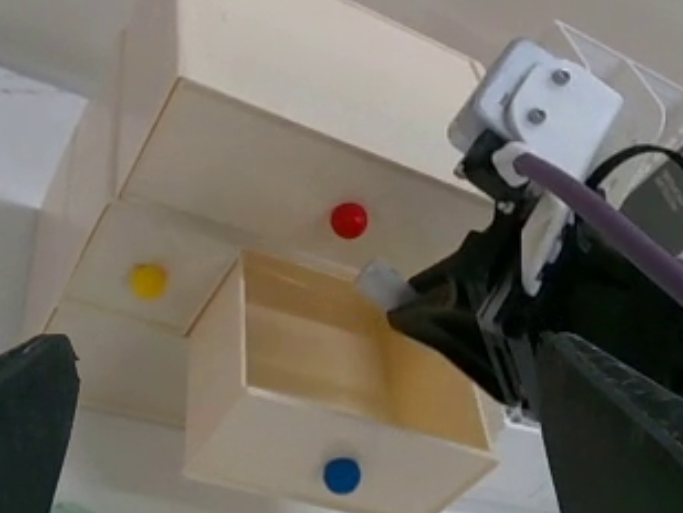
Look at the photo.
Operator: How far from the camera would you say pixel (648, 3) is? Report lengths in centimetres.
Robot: 80.4 cm.
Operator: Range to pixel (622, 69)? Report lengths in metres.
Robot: 0.697 m.
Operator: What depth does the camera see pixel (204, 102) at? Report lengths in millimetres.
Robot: 389 mm.
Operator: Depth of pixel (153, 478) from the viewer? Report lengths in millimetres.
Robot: 518 mm.
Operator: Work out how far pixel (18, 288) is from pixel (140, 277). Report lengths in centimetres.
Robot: 15.3 cm.
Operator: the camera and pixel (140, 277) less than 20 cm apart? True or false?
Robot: False.
